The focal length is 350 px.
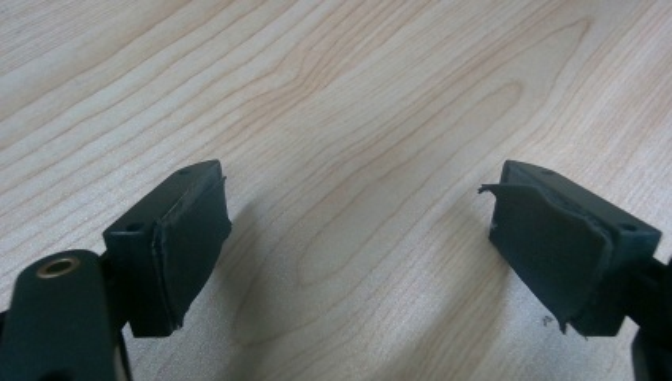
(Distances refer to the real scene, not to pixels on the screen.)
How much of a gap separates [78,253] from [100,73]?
3.50 inches

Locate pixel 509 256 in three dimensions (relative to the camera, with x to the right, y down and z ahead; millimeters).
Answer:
(45, 17, 89)

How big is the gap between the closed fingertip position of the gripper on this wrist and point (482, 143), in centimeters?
4.3

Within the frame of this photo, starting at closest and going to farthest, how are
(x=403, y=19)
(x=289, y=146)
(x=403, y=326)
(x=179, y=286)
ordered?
(x=179, y=286) → (x=403, y=326) → (x=289, y=146) → (x=403, y=19)

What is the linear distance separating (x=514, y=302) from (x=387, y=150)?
0.057 m

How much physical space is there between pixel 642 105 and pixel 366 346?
0.127 metres

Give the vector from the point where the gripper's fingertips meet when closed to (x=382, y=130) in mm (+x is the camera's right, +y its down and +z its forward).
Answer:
(6, -22, 4)

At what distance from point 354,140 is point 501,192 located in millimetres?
49

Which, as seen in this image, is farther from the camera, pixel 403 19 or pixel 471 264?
pixel 403 19

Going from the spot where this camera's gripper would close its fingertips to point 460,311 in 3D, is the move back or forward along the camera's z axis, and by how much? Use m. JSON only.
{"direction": "back", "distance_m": 0.019}

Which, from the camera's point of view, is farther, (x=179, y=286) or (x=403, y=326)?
(x=403, y=326)

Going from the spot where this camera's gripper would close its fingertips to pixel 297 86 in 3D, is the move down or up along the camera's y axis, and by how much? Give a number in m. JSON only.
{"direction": "up", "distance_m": 0.039}

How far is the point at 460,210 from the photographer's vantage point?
0.341 ft

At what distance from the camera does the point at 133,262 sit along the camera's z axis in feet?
0.201

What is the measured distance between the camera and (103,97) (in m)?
0.119

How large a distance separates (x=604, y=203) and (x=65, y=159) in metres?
0.147

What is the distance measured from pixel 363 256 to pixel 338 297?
13 mm

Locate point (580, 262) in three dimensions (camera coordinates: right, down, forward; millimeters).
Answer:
(46, 14, 65)

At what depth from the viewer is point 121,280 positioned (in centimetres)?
6.3

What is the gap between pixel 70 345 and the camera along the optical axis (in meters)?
0.047

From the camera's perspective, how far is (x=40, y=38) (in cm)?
13.1

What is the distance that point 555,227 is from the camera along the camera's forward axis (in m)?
0.070

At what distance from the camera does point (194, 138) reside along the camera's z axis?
11.3 cm

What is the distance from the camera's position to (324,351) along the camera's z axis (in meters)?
0.088

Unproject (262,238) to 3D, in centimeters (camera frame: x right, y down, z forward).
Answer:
(-2.1, 1.4, 10.0)

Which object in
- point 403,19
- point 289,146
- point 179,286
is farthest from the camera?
point 403,19

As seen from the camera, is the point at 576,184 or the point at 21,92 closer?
the point at 576,184
